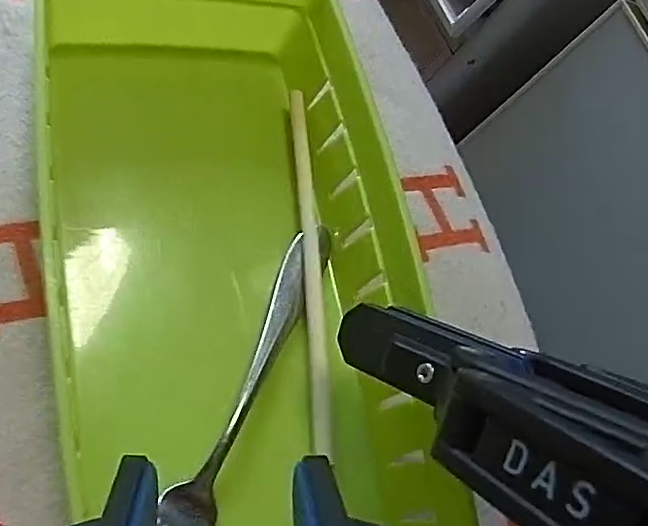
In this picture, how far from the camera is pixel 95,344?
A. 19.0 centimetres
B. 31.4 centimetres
A. 19.0 centimetres
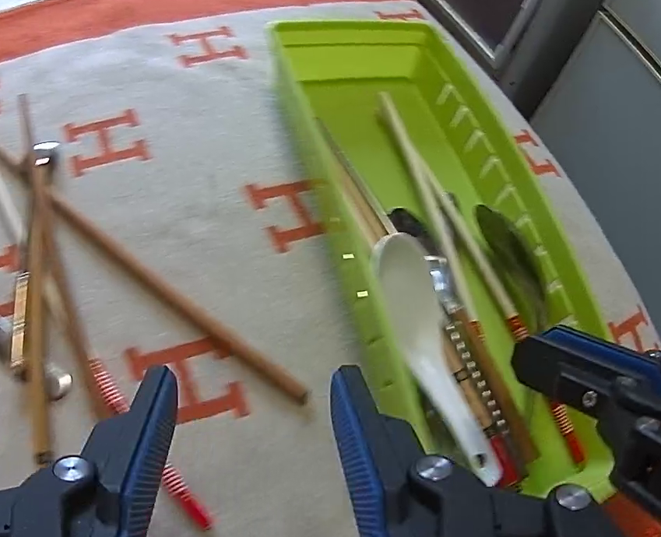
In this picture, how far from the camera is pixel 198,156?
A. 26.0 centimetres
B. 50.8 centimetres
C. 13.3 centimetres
A. 26.0 centimetres
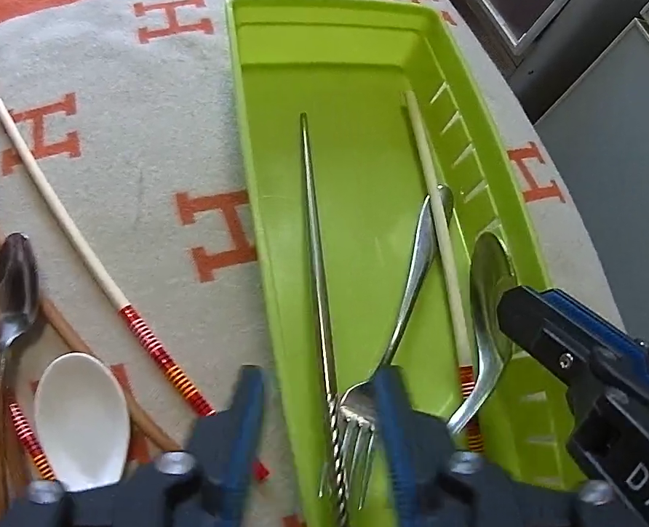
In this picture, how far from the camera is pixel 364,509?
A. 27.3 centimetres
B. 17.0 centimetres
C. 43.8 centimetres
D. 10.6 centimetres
B. 17.0 centimetres
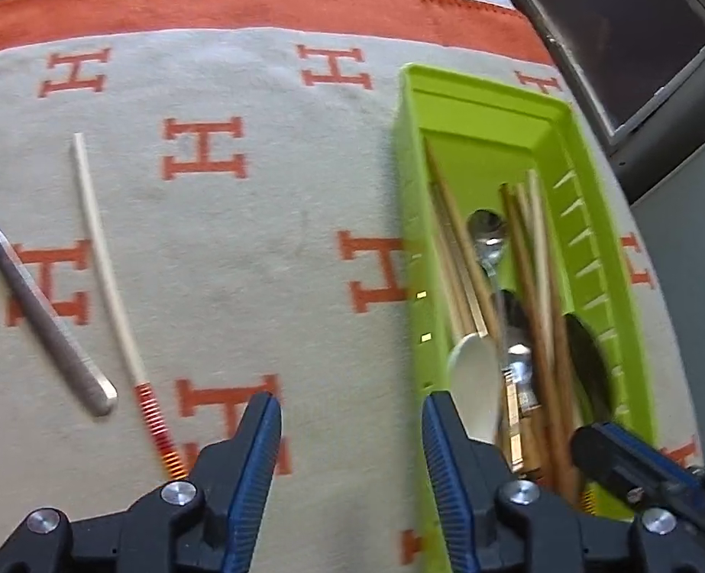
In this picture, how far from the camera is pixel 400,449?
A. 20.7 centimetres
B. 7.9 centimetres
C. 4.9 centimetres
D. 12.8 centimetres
A. 20.7 centimetres
